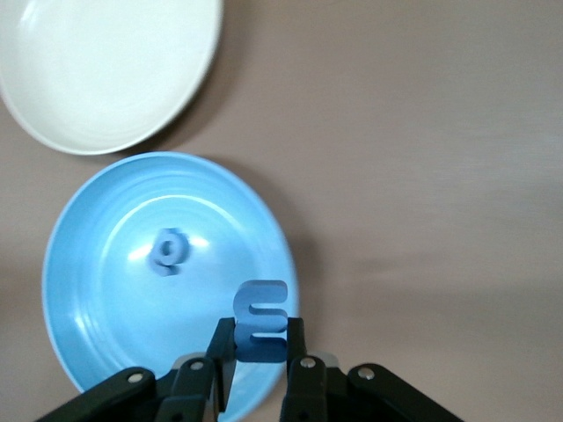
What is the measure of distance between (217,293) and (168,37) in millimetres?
201

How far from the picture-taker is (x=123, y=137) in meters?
0.26

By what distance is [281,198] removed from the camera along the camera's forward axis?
0.793ft

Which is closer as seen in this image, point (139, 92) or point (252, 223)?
point (252, 223)

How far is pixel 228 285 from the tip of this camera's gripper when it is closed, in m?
0.09

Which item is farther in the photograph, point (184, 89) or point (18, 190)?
point (18, 190)

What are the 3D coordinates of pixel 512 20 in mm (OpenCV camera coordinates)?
(141, -119, 209)

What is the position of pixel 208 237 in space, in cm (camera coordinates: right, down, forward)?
(-5.4, 1.9, 24.8)

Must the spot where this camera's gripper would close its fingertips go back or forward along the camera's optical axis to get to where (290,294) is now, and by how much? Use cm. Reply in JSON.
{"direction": "forward", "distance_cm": 5.8}

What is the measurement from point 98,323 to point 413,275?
0.778 feet

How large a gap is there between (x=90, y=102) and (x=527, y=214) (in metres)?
0.33

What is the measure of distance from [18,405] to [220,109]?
314mm

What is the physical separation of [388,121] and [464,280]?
0.11 meters

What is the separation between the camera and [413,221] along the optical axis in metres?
0.22

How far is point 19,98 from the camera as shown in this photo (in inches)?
10.98

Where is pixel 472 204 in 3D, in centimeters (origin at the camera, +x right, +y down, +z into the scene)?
(11.9, -0.5, 21.3)

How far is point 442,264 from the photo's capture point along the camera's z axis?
0.709ft

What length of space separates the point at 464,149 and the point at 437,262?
73 millimetres

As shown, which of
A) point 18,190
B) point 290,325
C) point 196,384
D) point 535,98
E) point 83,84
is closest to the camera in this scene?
point 196,384

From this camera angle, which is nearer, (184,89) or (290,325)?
(290,325)

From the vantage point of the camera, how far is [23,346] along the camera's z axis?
300mm

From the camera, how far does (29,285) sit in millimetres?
299

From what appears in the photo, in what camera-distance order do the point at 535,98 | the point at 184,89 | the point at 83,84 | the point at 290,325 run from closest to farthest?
the point at 290,325 → the point at 535,98 → the point at 184,89 → the point at 83,84

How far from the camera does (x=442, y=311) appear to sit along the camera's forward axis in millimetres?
216

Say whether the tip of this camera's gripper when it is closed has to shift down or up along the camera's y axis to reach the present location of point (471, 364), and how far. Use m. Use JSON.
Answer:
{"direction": "down", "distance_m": 0.036}

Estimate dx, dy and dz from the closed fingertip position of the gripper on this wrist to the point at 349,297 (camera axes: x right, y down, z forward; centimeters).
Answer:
(5.5, -0.2, 6.6)

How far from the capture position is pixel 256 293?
0.448ft
